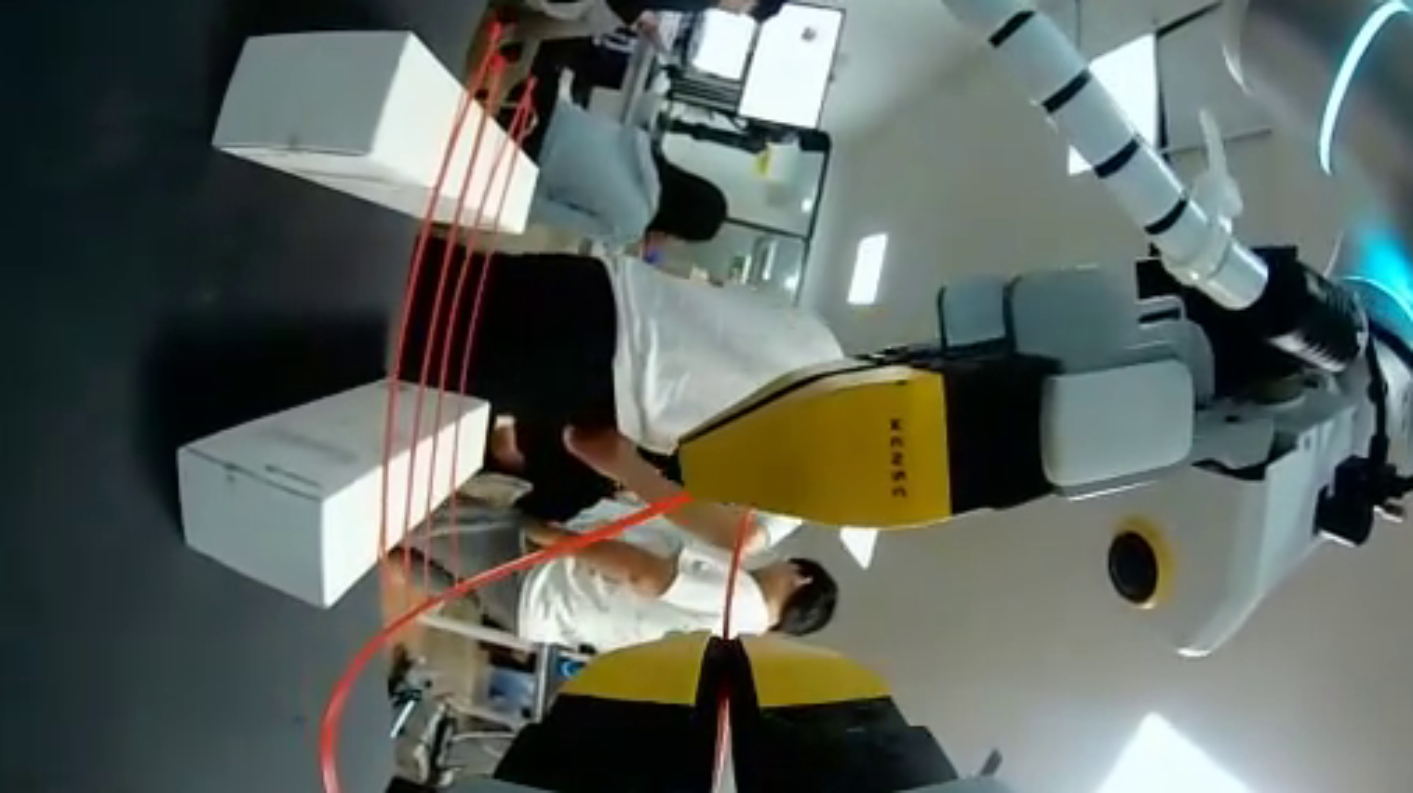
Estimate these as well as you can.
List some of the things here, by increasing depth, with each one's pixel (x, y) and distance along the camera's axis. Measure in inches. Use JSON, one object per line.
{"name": "white box", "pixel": [375, 115], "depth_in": 7.9}
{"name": "white box", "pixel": [289, 501], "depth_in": 8.7}
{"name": "computer monitor", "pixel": [788, 73], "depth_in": 90.2}

